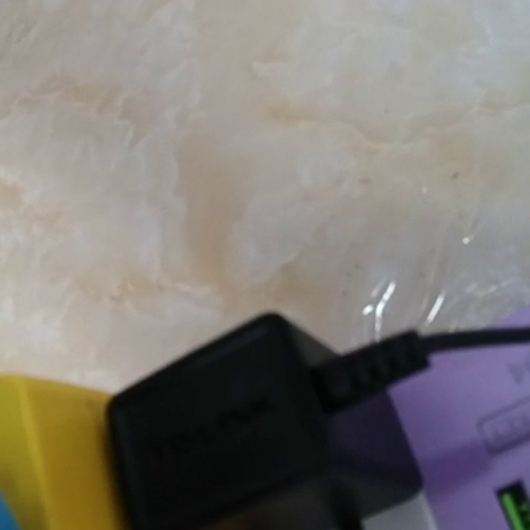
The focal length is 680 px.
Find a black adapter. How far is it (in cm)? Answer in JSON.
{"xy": [234, 455], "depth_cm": 9.4}
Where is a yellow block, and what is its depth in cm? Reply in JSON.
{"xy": [32, 433], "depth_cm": 9.8}
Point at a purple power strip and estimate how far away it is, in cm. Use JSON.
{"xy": [494, 415], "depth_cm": 11.9}
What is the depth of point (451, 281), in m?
0.163
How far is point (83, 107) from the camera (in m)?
0.261
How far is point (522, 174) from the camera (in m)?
0.160
